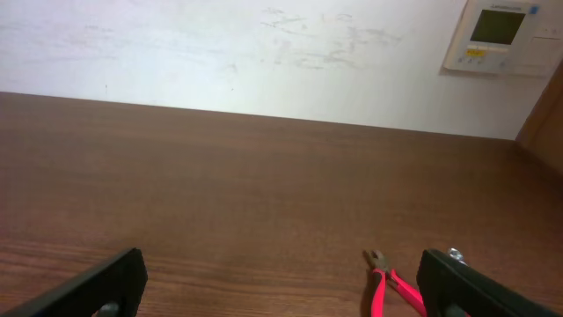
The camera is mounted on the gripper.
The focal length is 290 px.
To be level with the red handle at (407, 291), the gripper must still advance 13 centimetres.
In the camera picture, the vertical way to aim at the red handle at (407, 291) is down.
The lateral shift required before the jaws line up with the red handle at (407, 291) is 12 centimetres to the right.
